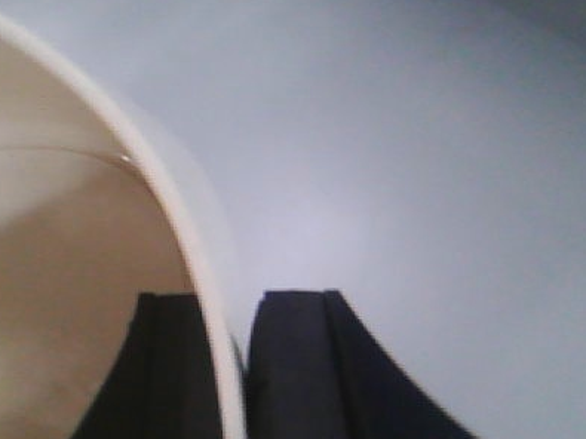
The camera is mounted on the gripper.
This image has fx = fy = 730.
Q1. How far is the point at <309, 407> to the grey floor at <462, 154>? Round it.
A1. ~122 cm

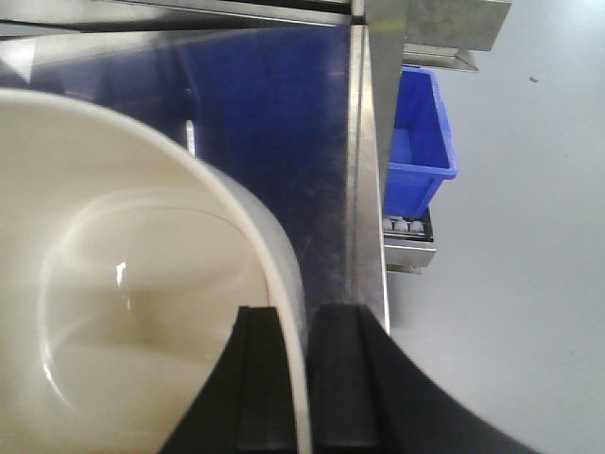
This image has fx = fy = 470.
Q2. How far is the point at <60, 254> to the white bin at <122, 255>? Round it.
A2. ~2 cm

